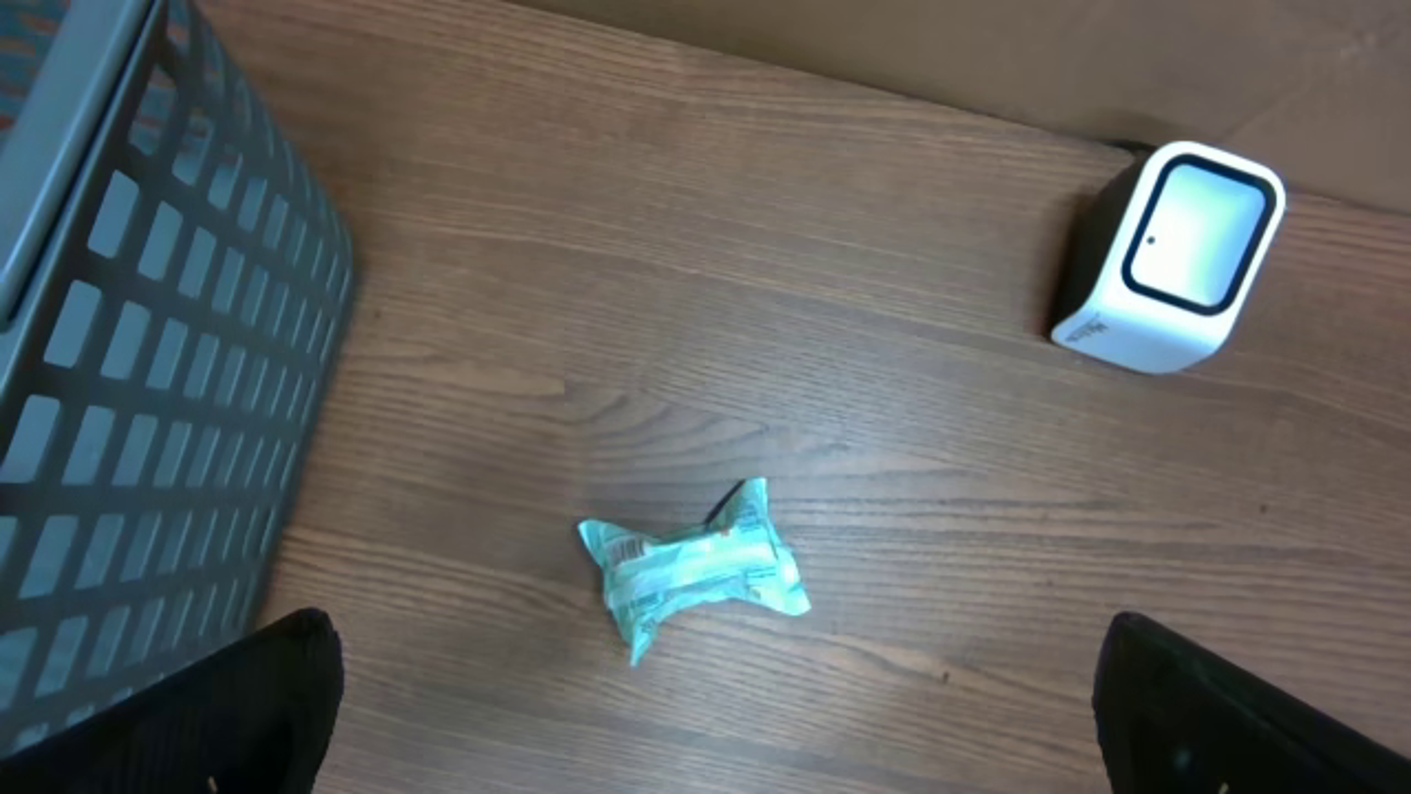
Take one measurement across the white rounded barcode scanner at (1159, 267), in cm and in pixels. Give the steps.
Physical size ~ 13.6 cm
Endpoints: (1118, 362), (1211, 148)
Apparent size = sqrt((1211 - 1118)**2 + (362 - 148)**2) = 233 px
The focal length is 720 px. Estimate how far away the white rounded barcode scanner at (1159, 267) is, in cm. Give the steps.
Distance = focal length * physical size / apparent size = 720 * 13.6 / 233 = 42.0 cm
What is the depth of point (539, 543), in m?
0.443
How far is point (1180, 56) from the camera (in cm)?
42.2
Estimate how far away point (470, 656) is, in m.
0.430
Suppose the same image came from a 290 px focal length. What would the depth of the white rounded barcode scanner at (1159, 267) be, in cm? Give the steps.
Distance = focal length * physical size / apparent size = 290 * 13.6 / 233 = 16.9 cm
